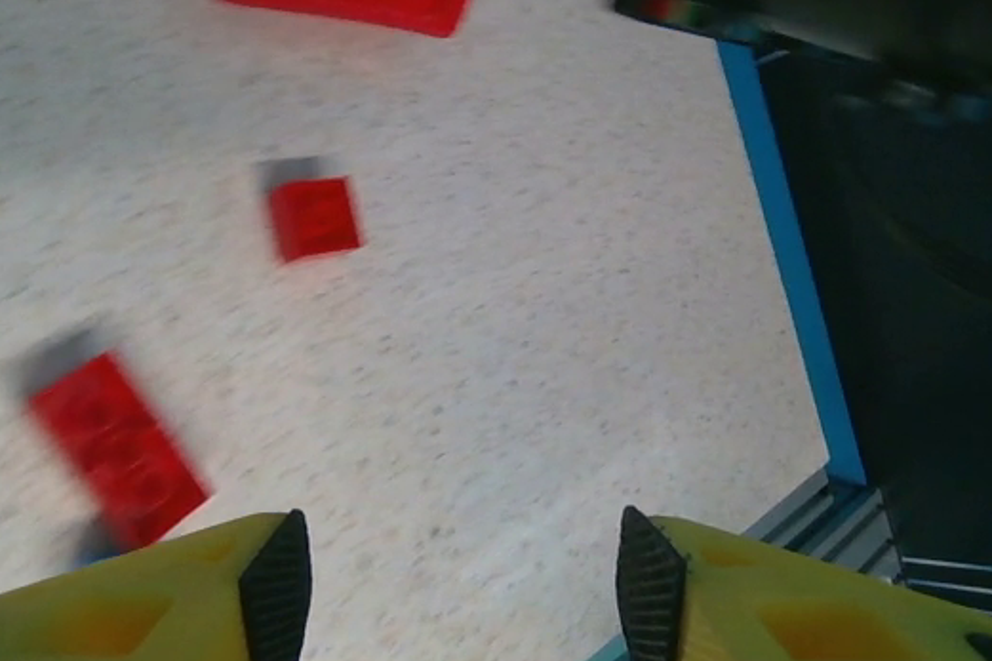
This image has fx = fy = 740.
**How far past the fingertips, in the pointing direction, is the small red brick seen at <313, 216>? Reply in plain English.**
The along-axis distance from the fingertips to the small red brick seen at <313, 216> works out to 22.1 cm.

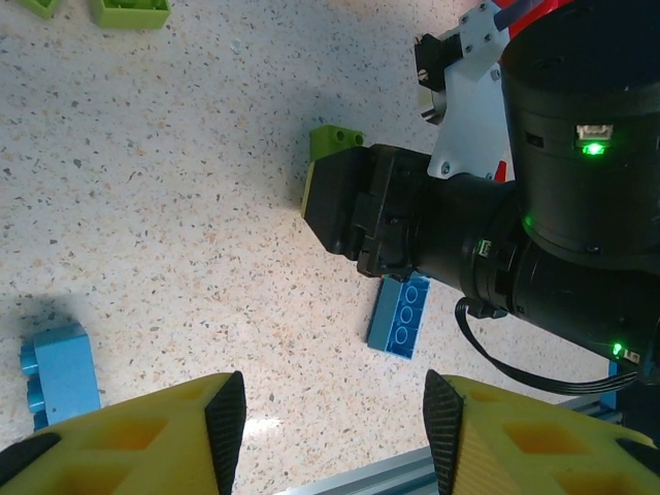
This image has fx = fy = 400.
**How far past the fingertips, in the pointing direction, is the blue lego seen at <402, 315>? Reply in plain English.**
The along-axis distance from the fingertips to the blue lego seen at <402, 315> works out to 18.5 cm.

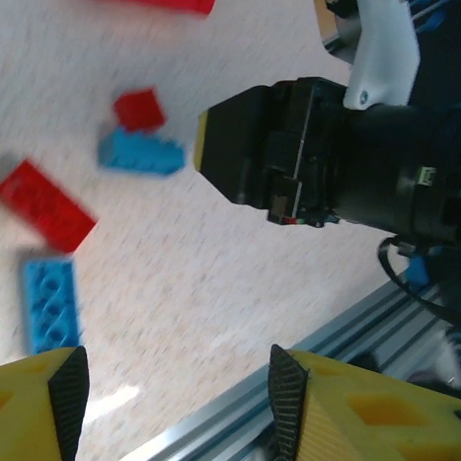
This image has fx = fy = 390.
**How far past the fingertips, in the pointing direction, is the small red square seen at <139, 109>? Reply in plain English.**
The along-axis distance from the fingertips to the small red square seen at <139, 109> works out to 24.7 cm.

